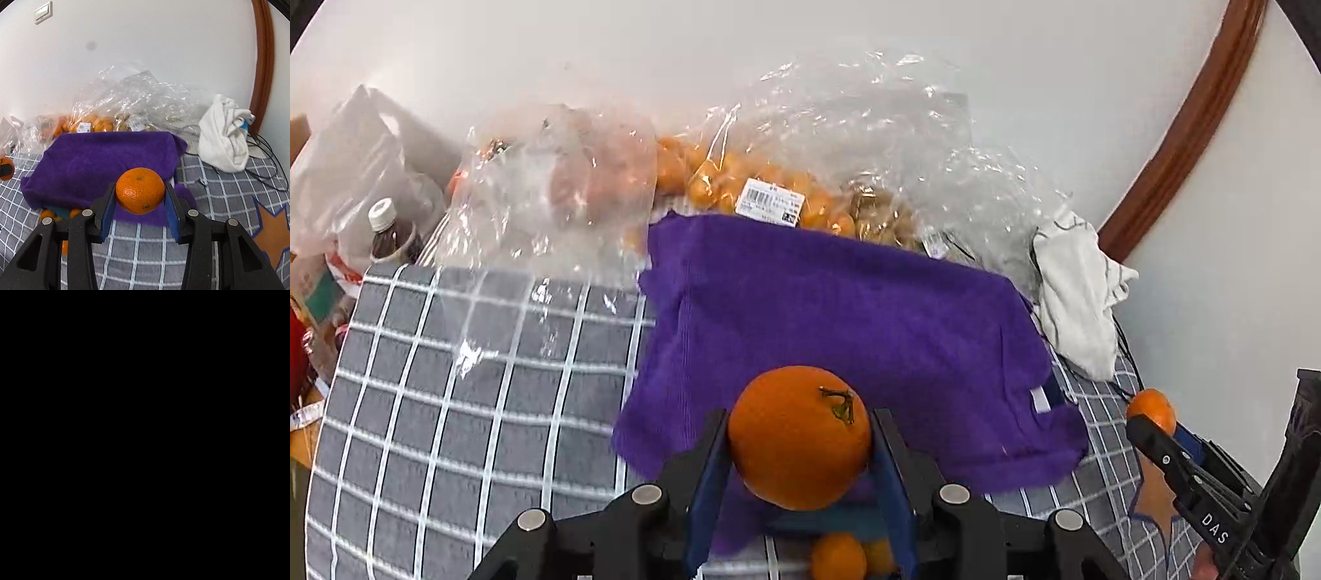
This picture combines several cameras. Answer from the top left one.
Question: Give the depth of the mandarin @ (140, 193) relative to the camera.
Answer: 9.6 centimetres

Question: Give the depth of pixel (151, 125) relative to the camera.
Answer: 37.8 centimetres

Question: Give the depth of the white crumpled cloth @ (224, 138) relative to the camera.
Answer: 25.7 centimetres

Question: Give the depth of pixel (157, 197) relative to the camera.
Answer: 9.9 centimetres

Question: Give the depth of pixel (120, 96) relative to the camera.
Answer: 42.3 centimetres

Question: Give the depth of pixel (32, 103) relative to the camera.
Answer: 45.8 centimetres

